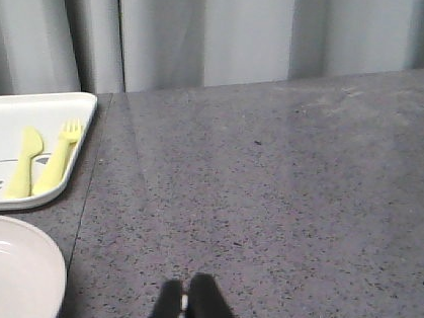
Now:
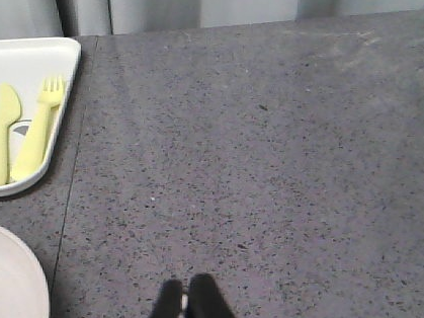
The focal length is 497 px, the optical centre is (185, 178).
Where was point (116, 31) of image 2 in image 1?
[129, 90]
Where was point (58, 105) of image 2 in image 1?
[75, 142]
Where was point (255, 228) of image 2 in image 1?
[249, 230]
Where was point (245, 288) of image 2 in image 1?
[239, 274]
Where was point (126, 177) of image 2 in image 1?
[135, 194]
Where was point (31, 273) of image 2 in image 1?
[52, 259]
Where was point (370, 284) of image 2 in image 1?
[352, 270]
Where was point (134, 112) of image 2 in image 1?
[142, 147]
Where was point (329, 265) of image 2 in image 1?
[315, 257]
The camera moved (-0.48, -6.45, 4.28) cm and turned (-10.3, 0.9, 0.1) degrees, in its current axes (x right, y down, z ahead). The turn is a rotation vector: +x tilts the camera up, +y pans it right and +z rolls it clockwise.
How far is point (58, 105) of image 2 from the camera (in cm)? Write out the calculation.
Match in image 1: (75, 142)
Lens distortion: small
Without the rotation = (75, 142) rotated by (10.3, -0.9, -0.1) degrees = (63, 50)
Parallax in y = 50 - 105 = -55 px
Pixels from centre = 50 - 178 = -128 px
Depth = (focal length · move down - pixels from centre · move ahead) / parallax = (497 · (-6.45) - (-128) · 4.28) / (-55) = (-3205.65 - (-547.84)) / (-55) = -2657.81 / (-55) = 48.3 cm
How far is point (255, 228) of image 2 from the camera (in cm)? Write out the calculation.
Match in image 1: (249, 230)
Lens distortion: small
Without the rotation = (249, 230) rotated by (10.3, -0.9, -0.1) degrees = (241, 140)
Parallax in y = 140 - 228 = -88 px
Pixels from centre = 140 - 178 = -38 px
Depth = (focal length · move down - pixels from centre · move ahead) / parallax = (497 · (-6.45) - (-38) · 4.28) / (-88) = (-3205.65 - (-162.64)) / (-88) = -3043.01 / (-88) = 34.6 cm
